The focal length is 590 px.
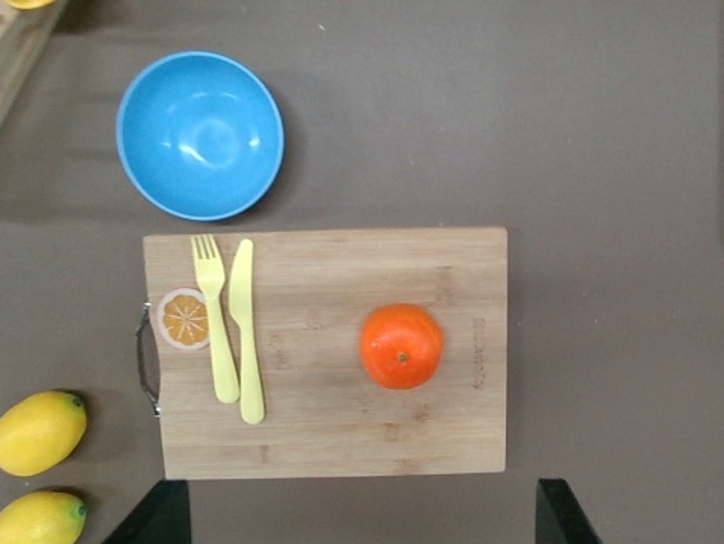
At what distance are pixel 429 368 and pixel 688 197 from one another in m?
0.288

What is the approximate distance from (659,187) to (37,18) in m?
0.553

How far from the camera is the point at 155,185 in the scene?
49.8 cm

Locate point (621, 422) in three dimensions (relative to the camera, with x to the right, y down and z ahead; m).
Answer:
(0.254, 0.147, 0.557)

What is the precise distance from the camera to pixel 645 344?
0.544 metres

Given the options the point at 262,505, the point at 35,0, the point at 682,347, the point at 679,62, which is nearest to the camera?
the point at 35,0

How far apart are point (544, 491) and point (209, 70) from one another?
1.453 ft

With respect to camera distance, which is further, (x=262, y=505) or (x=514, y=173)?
(x=262, y=505)

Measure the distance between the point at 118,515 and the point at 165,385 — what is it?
0.150 meters

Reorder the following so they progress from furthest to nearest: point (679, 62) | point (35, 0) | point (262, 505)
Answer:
point (262, 505), point (679, 62), point (35, 0)

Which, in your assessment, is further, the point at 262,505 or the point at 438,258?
the point at 262,505

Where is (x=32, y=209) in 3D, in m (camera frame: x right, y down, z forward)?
(-0.299, -0.056, 0.552)

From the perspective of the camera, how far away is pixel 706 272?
1.740 feet

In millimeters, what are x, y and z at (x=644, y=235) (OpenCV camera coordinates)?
(263, -34, 528)

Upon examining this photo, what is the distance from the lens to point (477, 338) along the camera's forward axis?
0.539 meters

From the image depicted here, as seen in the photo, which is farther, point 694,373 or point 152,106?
point 694,373

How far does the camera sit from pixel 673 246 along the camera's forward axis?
1.734 ft

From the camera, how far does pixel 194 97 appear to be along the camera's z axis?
19.89 inches

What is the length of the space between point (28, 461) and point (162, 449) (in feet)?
0.366

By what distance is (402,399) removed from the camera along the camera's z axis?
1.814 ft

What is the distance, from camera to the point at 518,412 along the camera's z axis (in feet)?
1.840

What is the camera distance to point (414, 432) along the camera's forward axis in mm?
557

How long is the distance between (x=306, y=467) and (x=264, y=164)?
0.944 ft
